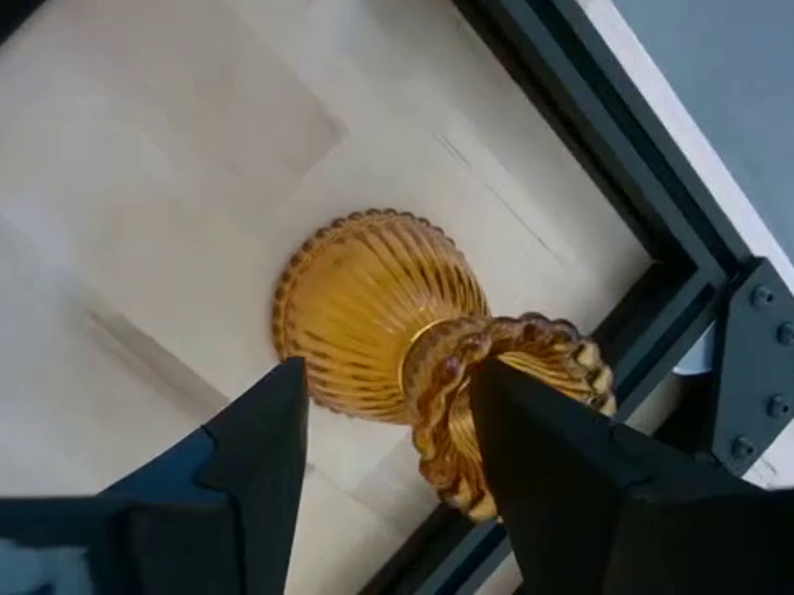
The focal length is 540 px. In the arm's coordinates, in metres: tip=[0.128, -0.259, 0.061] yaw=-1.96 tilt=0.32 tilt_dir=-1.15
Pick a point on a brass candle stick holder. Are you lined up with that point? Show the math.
Brass candle stick holder: at (382, 319)
Spot straight below the gripper: (352, 340)
Error right in the picture ≈ 0.008 m
Error up in the picture ≈ 0.006 m
Picture right, in the arm's axes = (cos(yaw), sin(yaw)) = (cos(-1.96), sin(-1.96)) = (-0.379, -0.925)
Picture up, in the arm's axes = (-sin(yaw), cos(yaw)) = (0.925, -0.379)
Move = error right × picture right + error up × picture up = 0.008 × (-0.379, -0.925) + 0.006 × (0.925, -0.379) = (0.003, -0.010) m
Goal = tip + move = (0.128, -0.259) + (0.003, -0.010) = (0.131, -0.269) m
Length of the move = √(0.003² + (-0.010)²) = 0.010 m
Lined up (within 0.02 m)? 0.010 < 0.02, so yes
